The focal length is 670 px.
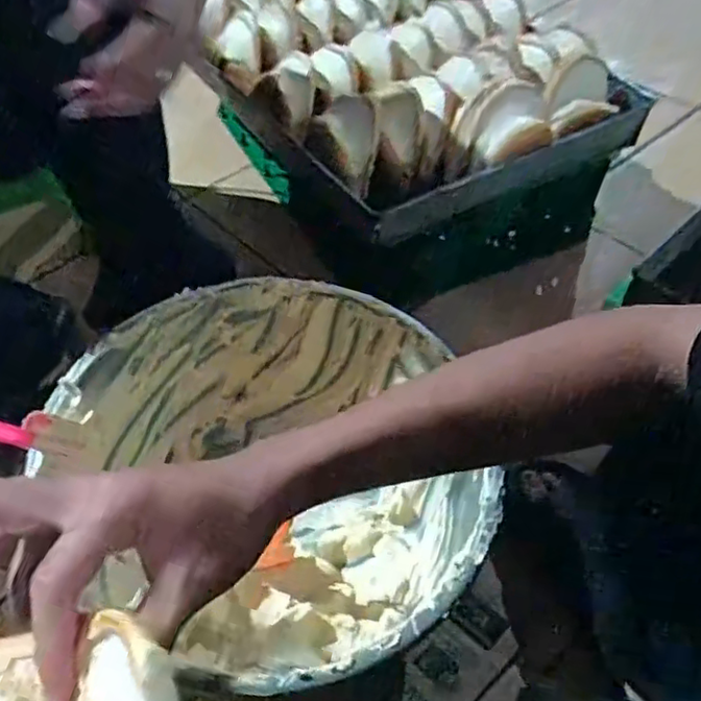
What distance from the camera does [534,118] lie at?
0.814 metres

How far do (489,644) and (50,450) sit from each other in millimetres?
447

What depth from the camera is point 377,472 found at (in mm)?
358

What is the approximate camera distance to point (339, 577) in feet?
2.120

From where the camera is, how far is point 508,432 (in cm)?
37.5

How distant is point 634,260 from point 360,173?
0.524 m

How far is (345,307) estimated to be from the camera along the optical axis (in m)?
0.688

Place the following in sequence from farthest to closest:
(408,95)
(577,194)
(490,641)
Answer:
(577,194)
(408,95)
(490,641)

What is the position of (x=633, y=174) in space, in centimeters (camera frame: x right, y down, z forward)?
(45.6, -28.3, 119.0)

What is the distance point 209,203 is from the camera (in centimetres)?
104.2

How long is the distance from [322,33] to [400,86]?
0.802 ft

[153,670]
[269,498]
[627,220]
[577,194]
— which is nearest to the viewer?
[153,670]

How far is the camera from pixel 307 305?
71.1 centimetres

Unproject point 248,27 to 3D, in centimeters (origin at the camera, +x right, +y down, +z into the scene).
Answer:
(-14.4, -44.3, 95.2)

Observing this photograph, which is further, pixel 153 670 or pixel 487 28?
pixel 487 28

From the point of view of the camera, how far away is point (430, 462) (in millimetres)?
372

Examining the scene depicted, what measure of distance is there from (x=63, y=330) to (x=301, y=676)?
0.548 meters

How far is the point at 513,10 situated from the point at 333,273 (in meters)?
0.451

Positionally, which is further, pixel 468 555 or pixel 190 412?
pixel 190 412

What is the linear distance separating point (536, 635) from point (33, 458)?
0.500 meters

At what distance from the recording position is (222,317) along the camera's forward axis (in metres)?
0.702

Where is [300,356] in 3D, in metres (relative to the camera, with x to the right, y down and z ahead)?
(-0.057, 0.007, 0.747)
